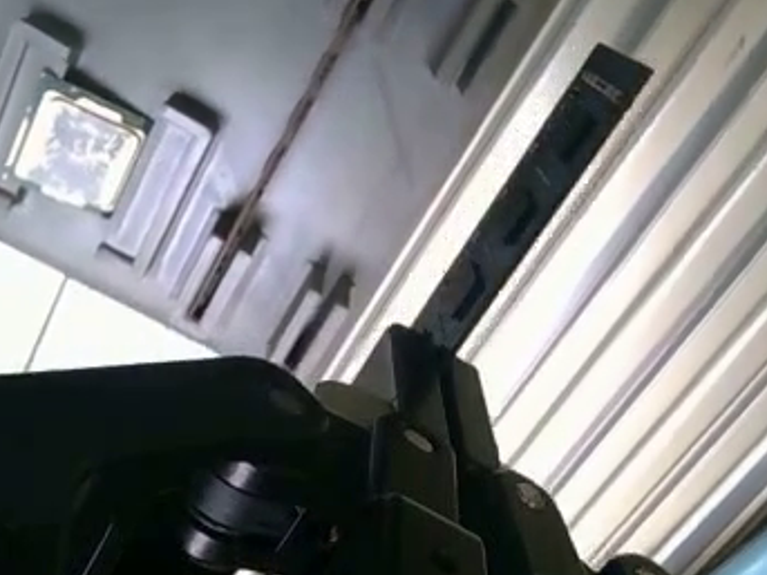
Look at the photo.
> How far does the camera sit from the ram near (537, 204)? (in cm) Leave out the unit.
14.3
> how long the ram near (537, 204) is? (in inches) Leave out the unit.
2.2
